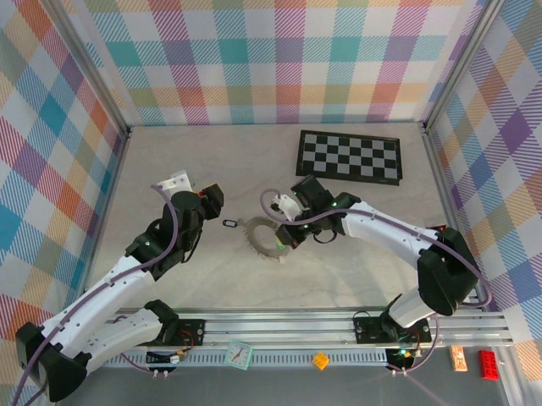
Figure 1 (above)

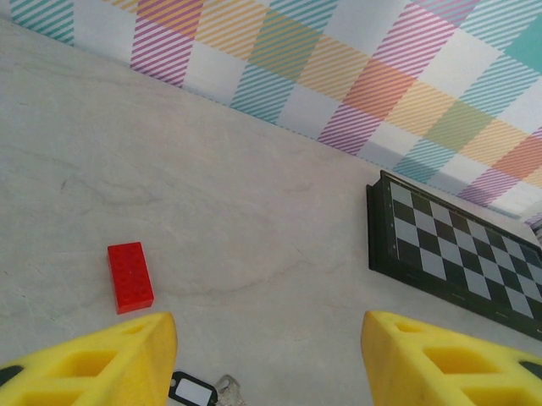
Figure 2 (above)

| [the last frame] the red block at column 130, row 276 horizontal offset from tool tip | 12.9 cm to the left |
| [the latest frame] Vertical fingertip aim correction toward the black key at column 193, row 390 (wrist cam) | down |
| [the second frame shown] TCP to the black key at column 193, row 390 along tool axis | 12.2 cm |
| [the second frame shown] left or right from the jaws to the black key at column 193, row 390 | left |
